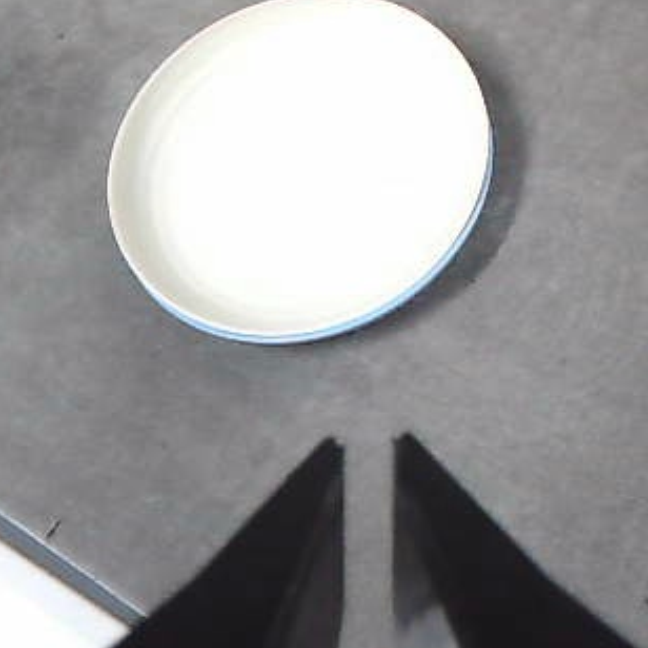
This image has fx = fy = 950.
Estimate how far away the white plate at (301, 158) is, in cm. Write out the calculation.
Physical size ≈ 19.9 cm
Edges: (124, 256), (476, 80)
Apparent size = √((476 − 124)² + (256 − 80)²) = 394 px
Depth = focal length × physical size ÷ apparent size = 950 × 19.9 ÷ 394 = 48.0 cm
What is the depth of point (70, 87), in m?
0.59
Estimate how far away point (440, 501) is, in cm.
10.2
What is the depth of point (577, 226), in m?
0.46
